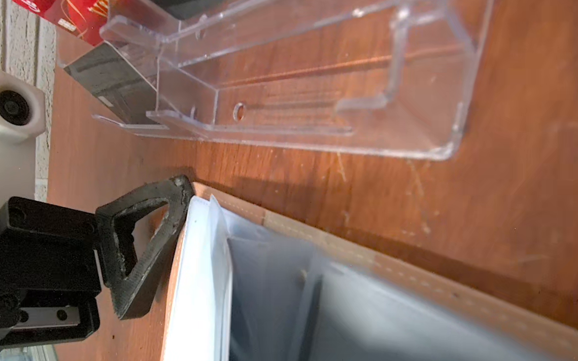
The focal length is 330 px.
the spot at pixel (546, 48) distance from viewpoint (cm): 7.9
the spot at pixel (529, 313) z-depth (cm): 7.5
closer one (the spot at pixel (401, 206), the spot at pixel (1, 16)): spot at pixel (401, 206)
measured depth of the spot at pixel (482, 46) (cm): 8.6
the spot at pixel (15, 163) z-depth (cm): 16.8
